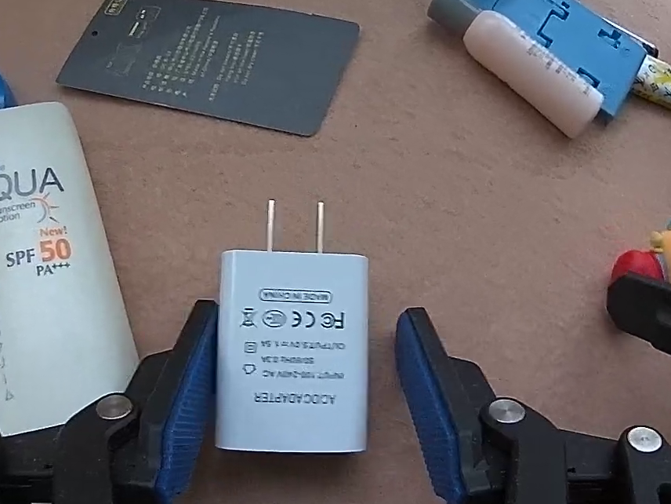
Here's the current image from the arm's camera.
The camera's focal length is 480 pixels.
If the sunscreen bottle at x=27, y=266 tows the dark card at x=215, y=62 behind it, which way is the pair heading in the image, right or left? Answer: left
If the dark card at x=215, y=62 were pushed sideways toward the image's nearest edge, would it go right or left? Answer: left
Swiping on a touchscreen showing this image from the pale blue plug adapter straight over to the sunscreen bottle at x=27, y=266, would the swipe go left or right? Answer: left
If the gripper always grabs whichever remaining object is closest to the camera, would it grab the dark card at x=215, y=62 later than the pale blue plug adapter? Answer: yes
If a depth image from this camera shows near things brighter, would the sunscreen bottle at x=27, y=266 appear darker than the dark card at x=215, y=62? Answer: no
